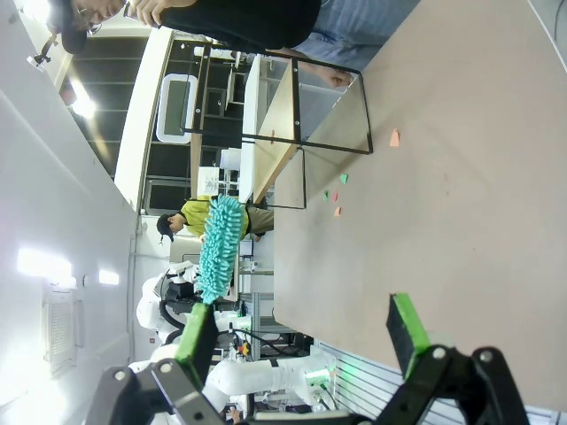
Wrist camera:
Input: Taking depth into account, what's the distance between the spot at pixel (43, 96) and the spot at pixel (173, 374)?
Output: 2994 mm
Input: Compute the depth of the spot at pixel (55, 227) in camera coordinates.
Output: 2501 mm
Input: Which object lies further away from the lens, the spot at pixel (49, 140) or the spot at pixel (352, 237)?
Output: the spot at pixel (49, 140)
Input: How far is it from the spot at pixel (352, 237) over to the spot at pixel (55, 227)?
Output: 2977 mm
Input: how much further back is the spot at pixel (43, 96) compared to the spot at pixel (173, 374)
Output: 1924 mm
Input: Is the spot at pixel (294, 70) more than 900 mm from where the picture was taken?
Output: no
